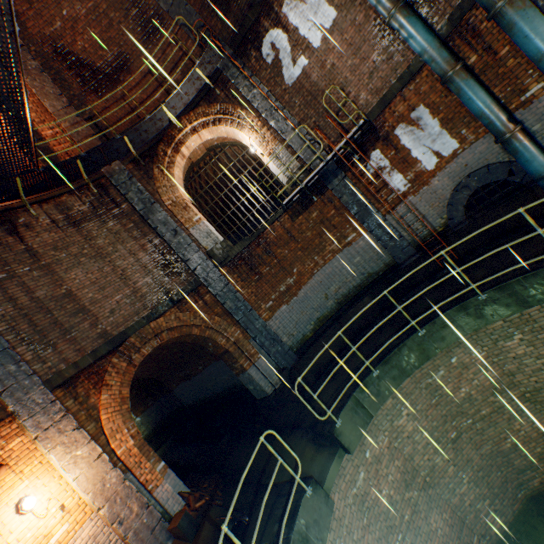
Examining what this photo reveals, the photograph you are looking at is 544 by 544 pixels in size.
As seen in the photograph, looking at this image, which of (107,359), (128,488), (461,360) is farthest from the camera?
(107,359)

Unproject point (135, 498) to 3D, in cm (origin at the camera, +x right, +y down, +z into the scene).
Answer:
(-293, 486, 583)

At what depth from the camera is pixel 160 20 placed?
9.30 meters

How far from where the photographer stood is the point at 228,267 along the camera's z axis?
9719mm

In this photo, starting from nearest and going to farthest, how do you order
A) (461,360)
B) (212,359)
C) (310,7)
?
(461,360), (310,7), (212,359)

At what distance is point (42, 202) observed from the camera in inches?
328

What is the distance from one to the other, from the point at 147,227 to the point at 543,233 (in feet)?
33.3

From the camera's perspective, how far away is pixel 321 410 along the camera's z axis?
6648 mm

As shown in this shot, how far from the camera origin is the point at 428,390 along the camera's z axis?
6.77 metres

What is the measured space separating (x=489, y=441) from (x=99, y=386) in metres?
9.77

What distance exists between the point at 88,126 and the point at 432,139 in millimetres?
11090

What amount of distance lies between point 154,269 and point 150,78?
273 inches

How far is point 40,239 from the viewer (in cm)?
784

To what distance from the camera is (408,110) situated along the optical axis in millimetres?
7762

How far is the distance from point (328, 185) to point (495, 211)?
4.78 metres

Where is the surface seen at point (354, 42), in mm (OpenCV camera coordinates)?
(2317, -6471, 7684)

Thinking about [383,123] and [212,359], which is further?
[212,359]

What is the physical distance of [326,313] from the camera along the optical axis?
991cm

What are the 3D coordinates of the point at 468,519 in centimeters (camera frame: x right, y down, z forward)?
(471, 593, 651)

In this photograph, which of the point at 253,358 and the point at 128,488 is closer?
the point at 128,488

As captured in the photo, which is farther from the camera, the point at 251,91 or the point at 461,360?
the point at 251,91

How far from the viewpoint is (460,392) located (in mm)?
6660

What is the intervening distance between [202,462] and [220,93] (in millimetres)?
13574
